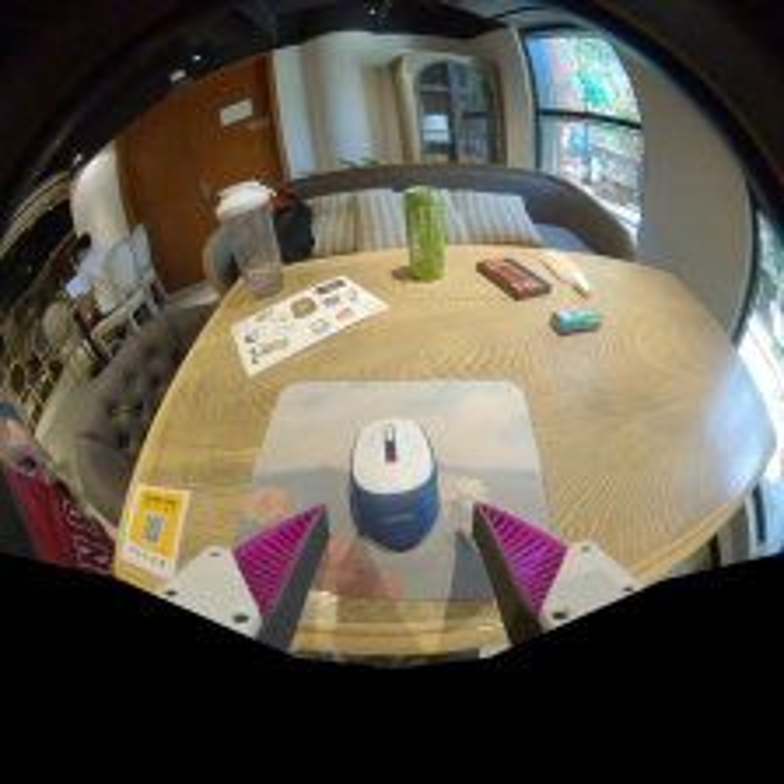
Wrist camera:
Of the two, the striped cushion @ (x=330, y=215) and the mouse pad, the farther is the striped cushion.
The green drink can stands 14 cm high.
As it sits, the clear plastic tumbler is 20 cm tall.
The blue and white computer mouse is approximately 6 cm in width.
